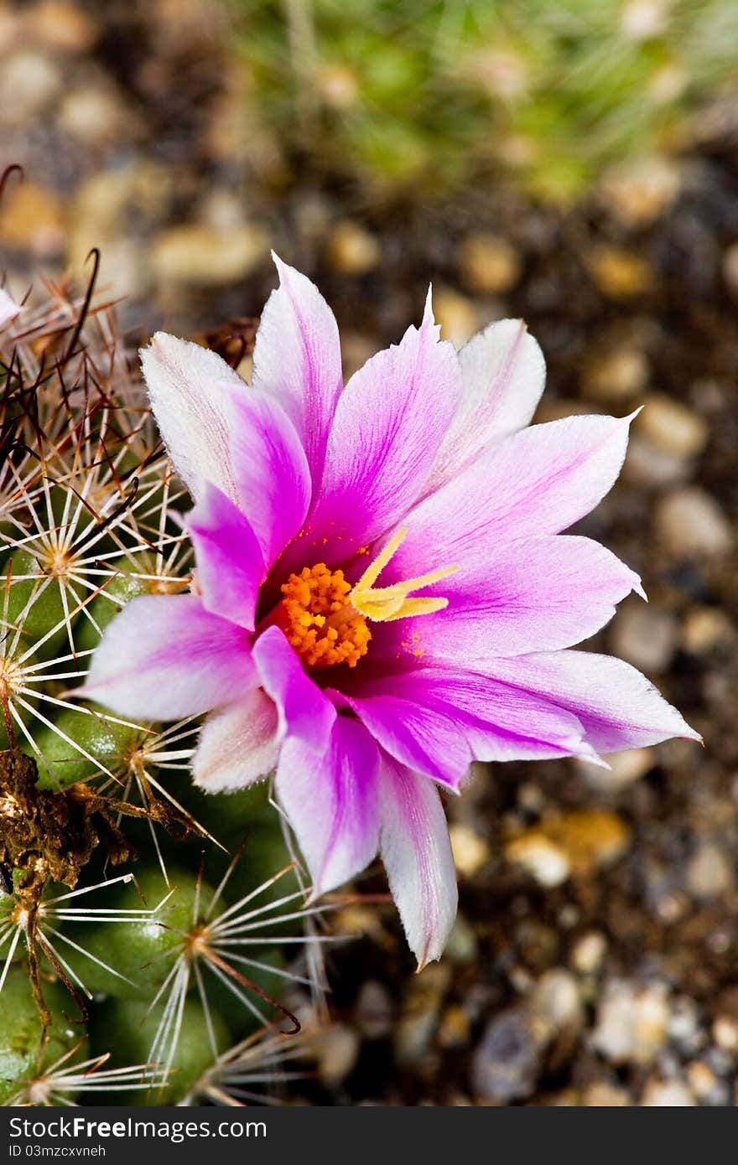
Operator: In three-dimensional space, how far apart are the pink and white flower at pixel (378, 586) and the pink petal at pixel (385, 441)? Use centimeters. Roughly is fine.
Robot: about 1 centimetre
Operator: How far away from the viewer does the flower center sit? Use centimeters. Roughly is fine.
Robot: about 11 centimetres
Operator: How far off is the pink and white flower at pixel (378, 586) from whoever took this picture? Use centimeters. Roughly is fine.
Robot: about 11 centimetres
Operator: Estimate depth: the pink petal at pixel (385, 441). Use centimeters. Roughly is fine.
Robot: about 10 centimetres
